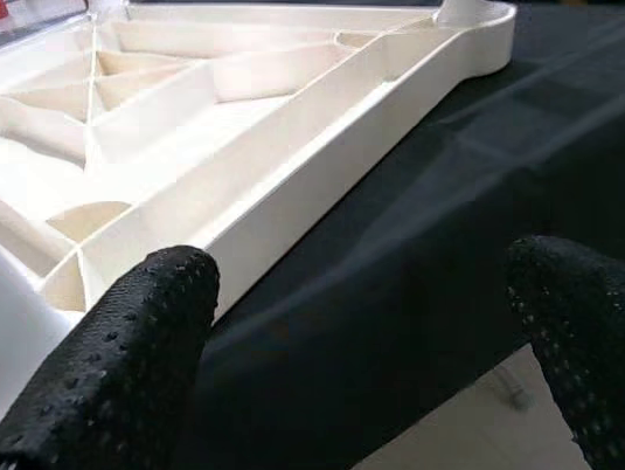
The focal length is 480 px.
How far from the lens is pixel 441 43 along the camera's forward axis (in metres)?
0.275

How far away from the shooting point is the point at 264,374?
18.8cm

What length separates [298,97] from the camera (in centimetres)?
23.7

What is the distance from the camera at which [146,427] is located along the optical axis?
0.067 meters

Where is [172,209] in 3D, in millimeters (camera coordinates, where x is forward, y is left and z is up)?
(195, 57, 10)

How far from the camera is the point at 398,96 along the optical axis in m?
0.236

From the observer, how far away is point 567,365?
0.080 metres

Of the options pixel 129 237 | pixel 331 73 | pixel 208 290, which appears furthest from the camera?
pixel 331 73

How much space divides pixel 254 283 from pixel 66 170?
14.2cm

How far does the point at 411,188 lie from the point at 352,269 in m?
0.055

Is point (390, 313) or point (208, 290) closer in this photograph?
point (208, 290)

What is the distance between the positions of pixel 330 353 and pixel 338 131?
0.095 m

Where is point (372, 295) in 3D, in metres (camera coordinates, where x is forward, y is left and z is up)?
(0.199, -0.025, -0.025)

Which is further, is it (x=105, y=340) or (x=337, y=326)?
(x=337, y=326)

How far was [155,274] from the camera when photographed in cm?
8.1

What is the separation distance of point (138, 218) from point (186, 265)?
0.341 feet

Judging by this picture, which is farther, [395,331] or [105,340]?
[395,331]

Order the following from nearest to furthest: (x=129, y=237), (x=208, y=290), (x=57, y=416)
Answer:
(x=57, y=416)
(x=208, y=290)
(x=129, y=237)

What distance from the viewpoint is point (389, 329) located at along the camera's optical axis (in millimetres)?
209

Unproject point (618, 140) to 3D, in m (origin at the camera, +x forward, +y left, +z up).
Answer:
(0.232, -0.154, 0.047)

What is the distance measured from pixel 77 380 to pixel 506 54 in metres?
0.296

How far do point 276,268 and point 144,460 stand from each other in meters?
0.141

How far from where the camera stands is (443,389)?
243mm
